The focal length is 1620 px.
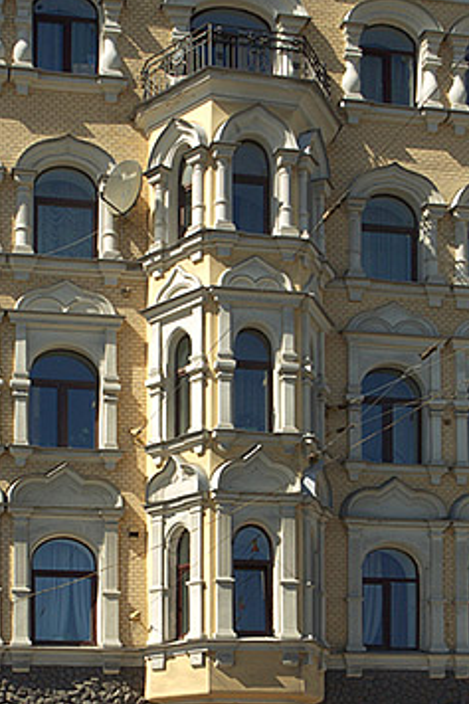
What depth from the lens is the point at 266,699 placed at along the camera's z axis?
90.9 feet

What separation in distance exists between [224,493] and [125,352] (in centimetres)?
359

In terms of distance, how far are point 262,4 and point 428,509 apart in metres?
10.3

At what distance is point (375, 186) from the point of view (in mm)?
31388

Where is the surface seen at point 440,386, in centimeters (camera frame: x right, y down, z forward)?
(391, 66, 3079)

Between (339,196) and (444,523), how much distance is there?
258 inches

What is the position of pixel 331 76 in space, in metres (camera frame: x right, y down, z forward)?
(1.90, -5.40, 31.83)

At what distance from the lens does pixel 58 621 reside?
94.3 ft

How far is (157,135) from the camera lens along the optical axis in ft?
99.0

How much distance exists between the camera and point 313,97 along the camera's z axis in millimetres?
29934

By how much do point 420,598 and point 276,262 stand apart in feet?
22.6

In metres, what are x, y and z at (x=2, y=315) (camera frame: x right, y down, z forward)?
(-4.17, -0.66, 29.12)

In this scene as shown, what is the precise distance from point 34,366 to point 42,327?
75 centimetres

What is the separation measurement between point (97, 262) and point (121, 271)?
48 cm

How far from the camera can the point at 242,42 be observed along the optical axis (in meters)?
30.7

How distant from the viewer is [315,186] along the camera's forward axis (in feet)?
99.3

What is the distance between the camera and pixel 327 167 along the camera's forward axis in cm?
3072

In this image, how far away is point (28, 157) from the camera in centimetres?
2992
